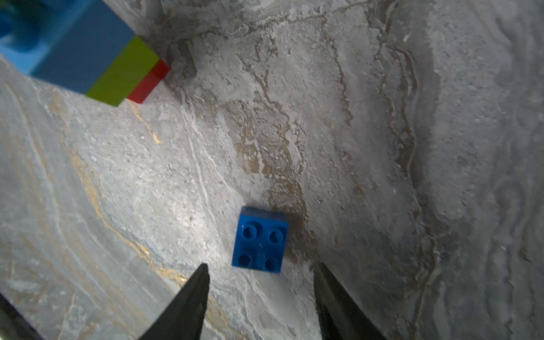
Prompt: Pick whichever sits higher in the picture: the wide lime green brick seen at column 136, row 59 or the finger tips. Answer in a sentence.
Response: In the picture, the wide lime green brick seen at column 136, row 59 appears higher than the finger tips.

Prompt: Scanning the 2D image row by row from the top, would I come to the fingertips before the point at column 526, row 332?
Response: Yes.

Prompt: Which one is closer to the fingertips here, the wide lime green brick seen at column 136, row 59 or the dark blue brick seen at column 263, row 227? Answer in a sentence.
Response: Closer one's the dark blue brick.

